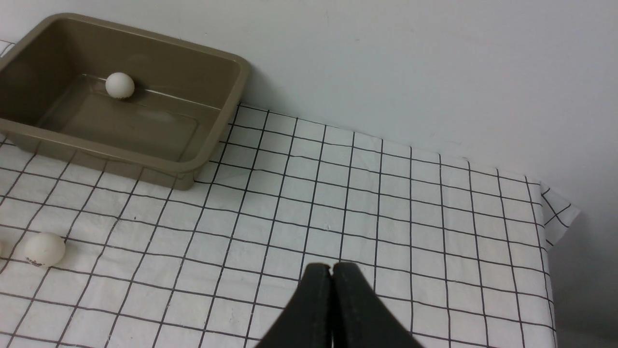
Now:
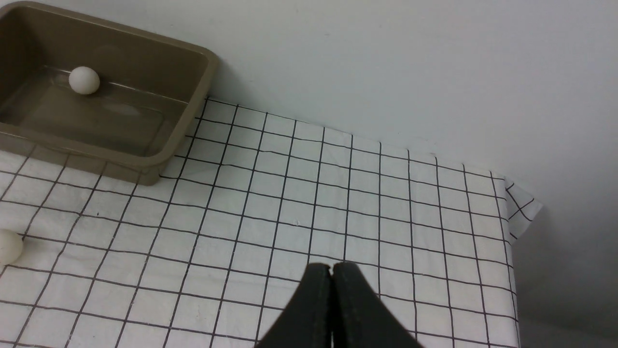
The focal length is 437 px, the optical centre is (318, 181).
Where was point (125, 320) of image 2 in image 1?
[161, 322]
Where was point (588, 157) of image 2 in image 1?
out of view
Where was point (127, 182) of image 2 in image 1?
[163, 187]
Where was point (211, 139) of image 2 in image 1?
[243, 145]
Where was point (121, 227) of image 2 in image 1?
[158, 231]
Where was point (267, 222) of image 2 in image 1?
[298, 227]
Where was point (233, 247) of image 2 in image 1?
[265, 251]
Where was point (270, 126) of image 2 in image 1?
[300, 131]
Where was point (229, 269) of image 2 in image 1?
[261, 273]
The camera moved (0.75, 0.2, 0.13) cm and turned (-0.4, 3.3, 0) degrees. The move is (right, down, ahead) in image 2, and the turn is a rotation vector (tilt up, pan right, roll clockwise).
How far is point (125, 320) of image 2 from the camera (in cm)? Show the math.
Match in image 1: (161, 322)
Lens distortion: small
With the camera's turn undone = (161, 322) rotated by (0.4, -3.3, 0) degrees = (132, 322)
Parallax in x = 132 - 125 = 7 px, too small to triangulate
Estimated depth ≈ 47.7 cm
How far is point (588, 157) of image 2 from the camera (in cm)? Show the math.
Match in image 1: out of view, so can't triangulate
Estimated depth ≈ 67.1 cm
